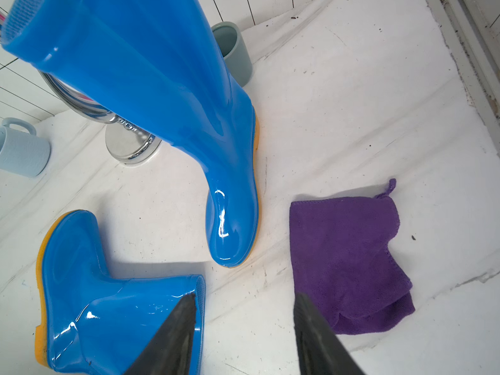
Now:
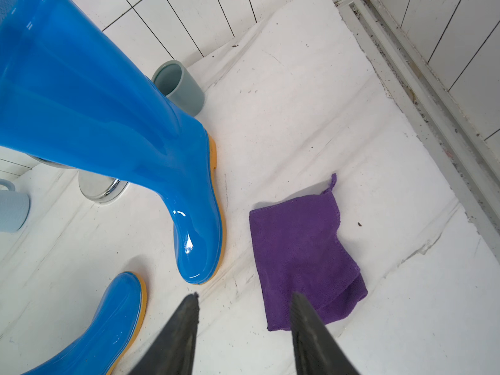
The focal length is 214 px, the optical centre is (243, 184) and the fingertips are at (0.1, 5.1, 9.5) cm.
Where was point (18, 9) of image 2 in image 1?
out of view
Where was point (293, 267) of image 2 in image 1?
[338, 270]
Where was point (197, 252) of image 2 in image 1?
[232, 235]
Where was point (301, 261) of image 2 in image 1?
[348, 266]
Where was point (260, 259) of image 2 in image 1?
[298, 253]
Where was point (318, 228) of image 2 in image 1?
[374, 234]
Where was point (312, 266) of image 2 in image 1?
[358, 273]
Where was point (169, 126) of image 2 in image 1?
[222, 95]
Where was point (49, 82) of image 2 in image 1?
[122, 18]
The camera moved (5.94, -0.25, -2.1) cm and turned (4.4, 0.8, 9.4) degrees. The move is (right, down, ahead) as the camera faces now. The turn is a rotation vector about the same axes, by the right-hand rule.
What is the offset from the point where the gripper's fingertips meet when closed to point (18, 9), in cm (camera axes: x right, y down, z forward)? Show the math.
Same point in image 1: out of view, so can't triangulate
Depth by eye ≈ 16.7 cm
Right of the camera ≈ -17.7 cm
Down from the camera ≈ -12.9 cm
Offset = (right, down, depth) - fingertips = (-17.7, -12.9, 16.7) - (0.1, 5.1, 9.5) = (-17.8, -18.0, 7.2) cm
Between the fingers? no
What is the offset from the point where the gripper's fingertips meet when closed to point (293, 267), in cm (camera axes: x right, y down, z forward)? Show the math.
Same point in image 1: (338, 270)
Lens distortion: small
Corrected for the turn = (338, 270) rotated by (-4.4, -0.8, -9.4) degrees = (352, 272)
Shift in x = 352 - 293 = 59 px
Pixels from centre = 352 - 243 = 109 px
Depth = (focal length × move right - pixels from centre × move ahead) / shift = (214 × 5.94 - 109 × (-2.1)) / 59 = (1271.16 - (-228.9)) / 59 = 1500.06 / 59 = 25.4 cm
Right of the camera ≈ 5.9 cm
Down from the camera ≈ 9.2 cm
Offset = (right, down, depth) - fingertips = (5.9, 9.2, 25.4) - (0.1, 5.1, 9.5) = (5.8, 4.1, 15.9) cm
Between the fingers? no
